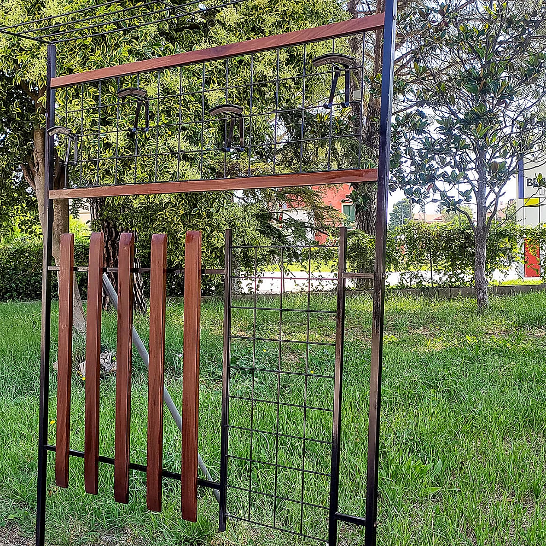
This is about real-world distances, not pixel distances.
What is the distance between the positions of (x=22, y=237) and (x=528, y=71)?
9.78 metres

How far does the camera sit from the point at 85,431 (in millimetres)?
2164

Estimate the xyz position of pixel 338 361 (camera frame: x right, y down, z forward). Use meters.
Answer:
(0.22, 0.29, 1.85)

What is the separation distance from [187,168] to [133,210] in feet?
5.53

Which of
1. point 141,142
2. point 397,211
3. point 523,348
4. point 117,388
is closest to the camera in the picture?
point 117,388

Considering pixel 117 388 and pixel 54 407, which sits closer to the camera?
pixel 117 388

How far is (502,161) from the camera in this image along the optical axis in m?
5.87

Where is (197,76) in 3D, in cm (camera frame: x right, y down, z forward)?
(-66, -171, 484)

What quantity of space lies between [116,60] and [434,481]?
3.60 metres

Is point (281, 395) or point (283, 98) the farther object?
point (283, 98)

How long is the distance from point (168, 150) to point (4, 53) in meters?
1.44

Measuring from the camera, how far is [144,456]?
10.6 feet

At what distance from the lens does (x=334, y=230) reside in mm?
7303

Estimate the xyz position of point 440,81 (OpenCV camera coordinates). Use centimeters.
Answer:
(175, -201, 592)

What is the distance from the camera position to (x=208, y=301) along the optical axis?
8.23 meters

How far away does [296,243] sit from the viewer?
26.1 feet

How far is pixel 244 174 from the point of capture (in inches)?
245

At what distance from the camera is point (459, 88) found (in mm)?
5824

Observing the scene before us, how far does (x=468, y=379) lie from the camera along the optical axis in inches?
174

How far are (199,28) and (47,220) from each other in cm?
358

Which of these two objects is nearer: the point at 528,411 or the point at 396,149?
the point at 528,411

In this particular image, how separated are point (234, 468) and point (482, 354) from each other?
10.2 feet

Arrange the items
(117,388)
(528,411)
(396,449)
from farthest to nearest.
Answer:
(528,411) > (396,449) > (117,388)
